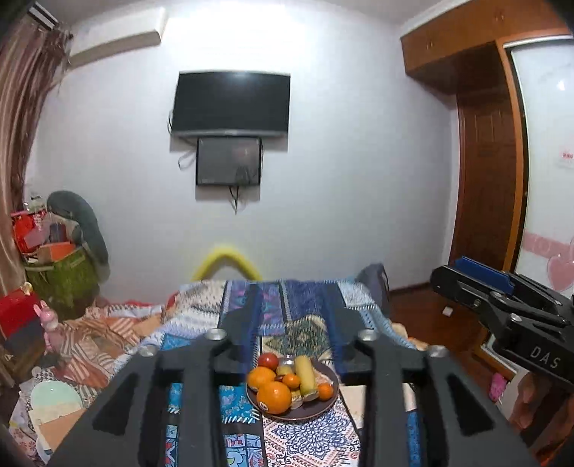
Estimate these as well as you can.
Input: Quick one: depth of the point at (x=370, y=287)? Roughly is fine.
Output: 1.6 meters
Input: Quick one: depth of the point at (x=326, y=408)? Roughly is fine.
Output: 0.3 meters
Input: Quick one: depth of the point at (x=161, y=260)? Roughly is fine.
Output: 1.4 meters
Input: Quick one: depth of the point at (x=330, y=262)? Roughly is fine.
Output: 1.7 meters
Input: Quick one: depth of the point at (x=215, y=306)? Roughly is fine.
Output: 0.7 meters
Input: Quick one: depth of the point at (x=320, y=95)? Roughly is fine.
Output: 1.4 meters
